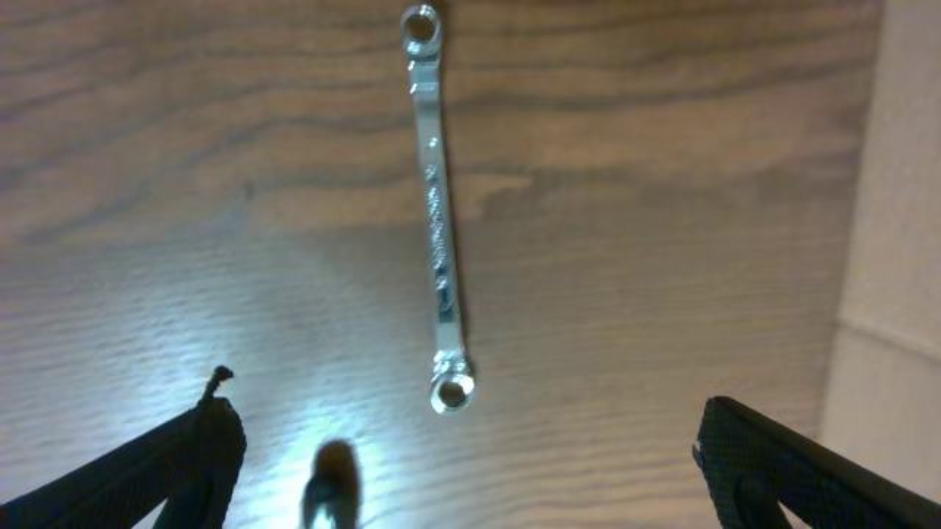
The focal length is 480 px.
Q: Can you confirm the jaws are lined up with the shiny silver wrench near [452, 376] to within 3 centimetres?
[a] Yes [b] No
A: [b]
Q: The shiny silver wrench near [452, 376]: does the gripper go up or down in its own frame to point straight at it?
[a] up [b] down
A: [b]
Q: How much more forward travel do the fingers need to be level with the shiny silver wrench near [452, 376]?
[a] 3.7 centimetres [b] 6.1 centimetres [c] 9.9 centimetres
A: [c]
